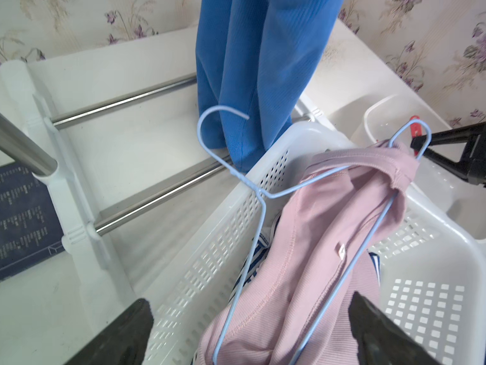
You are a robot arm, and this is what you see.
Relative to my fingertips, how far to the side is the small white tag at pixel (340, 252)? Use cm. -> right by 9.2
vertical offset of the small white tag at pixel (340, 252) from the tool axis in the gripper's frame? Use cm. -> down by 6.9
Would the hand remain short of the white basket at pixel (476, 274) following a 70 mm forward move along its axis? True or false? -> True
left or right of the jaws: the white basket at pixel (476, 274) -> right
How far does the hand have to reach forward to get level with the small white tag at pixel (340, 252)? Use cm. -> 10.7
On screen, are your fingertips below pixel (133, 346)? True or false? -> False
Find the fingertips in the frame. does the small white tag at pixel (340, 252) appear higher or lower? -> Higher
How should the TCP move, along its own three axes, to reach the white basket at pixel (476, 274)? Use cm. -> right by 23.8, down by 9.1, forward by 10.1
